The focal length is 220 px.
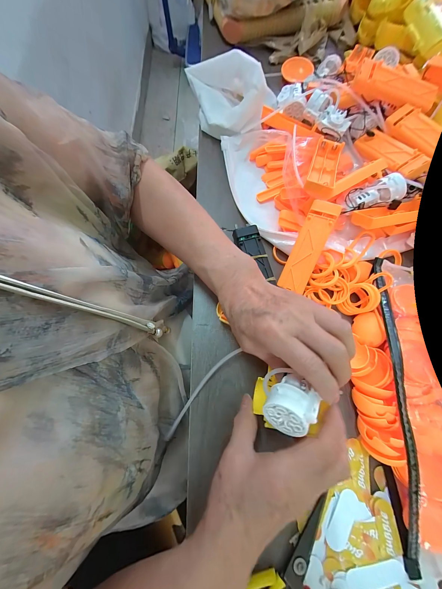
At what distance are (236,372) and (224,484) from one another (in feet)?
0.346

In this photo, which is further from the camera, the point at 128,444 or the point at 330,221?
the point at 330,221

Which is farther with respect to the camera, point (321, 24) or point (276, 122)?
point (321, 24)

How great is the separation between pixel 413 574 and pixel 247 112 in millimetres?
545

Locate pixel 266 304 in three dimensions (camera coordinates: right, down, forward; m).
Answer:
(0.039, 0.008, 0.186)

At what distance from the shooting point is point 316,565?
20.6 centimetres

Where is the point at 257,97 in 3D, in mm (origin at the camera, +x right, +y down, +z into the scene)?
(52, -276, 307)

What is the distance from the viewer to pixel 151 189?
0.237 meters

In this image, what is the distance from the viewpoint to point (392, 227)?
0.919ft

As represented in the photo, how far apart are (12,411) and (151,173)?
232 mm

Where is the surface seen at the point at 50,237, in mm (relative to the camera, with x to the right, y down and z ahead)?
(-118, -39, 152)

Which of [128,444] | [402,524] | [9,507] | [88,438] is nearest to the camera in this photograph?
[9,507]

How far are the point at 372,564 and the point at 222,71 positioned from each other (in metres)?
0.619

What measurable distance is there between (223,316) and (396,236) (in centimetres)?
25.9

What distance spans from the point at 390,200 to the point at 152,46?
2227 mm

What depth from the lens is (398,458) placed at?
8.04 inches

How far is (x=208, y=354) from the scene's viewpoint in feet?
0.865

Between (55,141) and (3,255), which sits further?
(55,141)

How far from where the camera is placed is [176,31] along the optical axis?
4.935ft

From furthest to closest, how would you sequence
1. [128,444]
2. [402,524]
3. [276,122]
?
1. [276,122]
2. [402,524]
3. [128,444]

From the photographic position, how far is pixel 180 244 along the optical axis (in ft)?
0.784

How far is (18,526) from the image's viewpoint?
0.110 m

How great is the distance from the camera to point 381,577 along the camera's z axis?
19.7 centimetres
